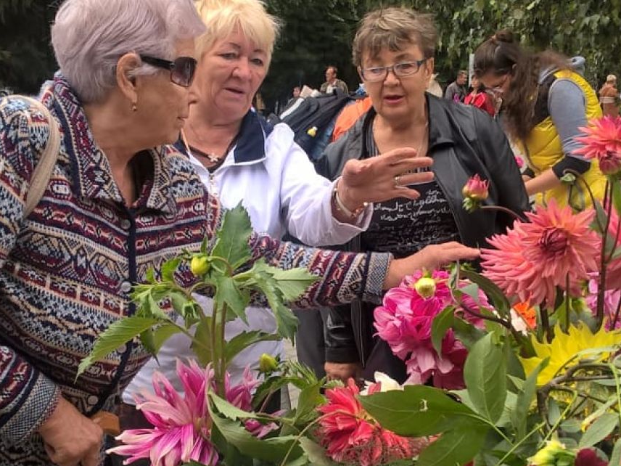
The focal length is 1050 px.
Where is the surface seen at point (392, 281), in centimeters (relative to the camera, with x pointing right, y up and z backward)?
(16, -10, -208)

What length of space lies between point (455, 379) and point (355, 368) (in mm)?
1451

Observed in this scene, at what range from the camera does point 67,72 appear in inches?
71.4

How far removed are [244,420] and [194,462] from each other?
0.09m

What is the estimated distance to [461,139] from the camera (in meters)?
2.90

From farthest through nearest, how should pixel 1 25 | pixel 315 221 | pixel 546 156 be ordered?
pixel 1 25
pixel 546 156
pixel 315 221

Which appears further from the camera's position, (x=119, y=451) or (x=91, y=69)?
(x=91, y=69)

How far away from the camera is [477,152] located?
9.47 ft

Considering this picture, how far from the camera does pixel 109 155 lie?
1.85 m

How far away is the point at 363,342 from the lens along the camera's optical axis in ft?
9.35

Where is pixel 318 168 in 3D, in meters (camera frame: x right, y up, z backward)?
(0.02, 0.19, -3.14)

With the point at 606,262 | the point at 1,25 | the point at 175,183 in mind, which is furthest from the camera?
the point at 1,25

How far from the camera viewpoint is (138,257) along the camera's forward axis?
72.6 inches

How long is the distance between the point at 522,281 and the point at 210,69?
1551 mm

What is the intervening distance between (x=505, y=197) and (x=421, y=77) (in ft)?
1.34

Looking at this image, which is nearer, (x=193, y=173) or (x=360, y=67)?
(x=193, y=173)

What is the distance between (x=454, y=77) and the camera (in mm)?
21378

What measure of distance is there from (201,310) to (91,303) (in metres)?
0.43

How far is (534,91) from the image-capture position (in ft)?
16.7

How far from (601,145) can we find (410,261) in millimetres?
854

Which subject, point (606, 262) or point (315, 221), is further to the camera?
point (315, 221)

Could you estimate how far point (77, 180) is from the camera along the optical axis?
1.75 m

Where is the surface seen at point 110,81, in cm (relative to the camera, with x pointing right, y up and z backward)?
(-34, 26, -179)
